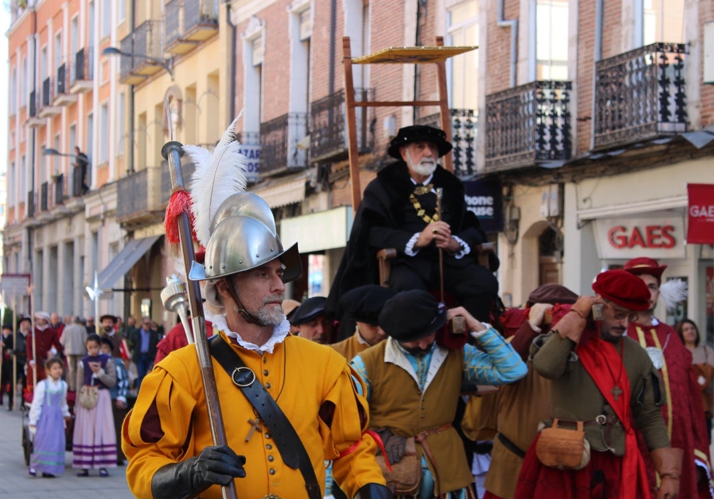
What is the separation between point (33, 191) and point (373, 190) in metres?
42.5

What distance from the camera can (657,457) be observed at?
6744 mm

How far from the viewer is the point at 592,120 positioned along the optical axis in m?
16.5

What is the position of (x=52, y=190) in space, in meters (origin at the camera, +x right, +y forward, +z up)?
(-10.38, 45.25, 2.02)

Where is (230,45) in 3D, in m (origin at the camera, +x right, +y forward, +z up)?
(-2.79, 29.11, 4.48)

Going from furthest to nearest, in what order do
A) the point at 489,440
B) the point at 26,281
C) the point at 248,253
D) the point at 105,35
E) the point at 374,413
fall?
the point at 105,35
the point at 26,281
the point at 489,440
the point at 374,413
the point at 248,253

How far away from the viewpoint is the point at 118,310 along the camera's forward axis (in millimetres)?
38492

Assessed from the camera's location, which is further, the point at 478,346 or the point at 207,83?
the point at 207,83

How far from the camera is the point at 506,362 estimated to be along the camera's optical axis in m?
6.46

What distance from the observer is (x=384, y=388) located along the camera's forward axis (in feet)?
20.5

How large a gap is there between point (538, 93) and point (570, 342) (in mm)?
11152

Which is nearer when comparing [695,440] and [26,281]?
[695,440]

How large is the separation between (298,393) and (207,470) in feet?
1.83

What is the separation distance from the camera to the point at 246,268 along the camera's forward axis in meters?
4.15

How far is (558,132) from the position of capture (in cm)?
1721

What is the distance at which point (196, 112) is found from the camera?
3174cm

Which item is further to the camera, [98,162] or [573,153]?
[98,162]

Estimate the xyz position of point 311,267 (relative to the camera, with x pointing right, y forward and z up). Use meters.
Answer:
(-0.87, 25.40, -0.35)

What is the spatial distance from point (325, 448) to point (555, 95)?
13394 millimetres

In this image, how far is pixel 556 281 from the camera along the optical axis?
18197 millimetres

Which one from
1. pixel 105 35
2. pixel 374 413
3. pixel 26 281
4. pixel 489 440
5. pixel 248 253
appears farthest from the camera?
pixel 105 35

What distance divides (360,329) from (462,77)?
13540mm

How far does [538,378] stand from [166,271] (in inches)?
1083
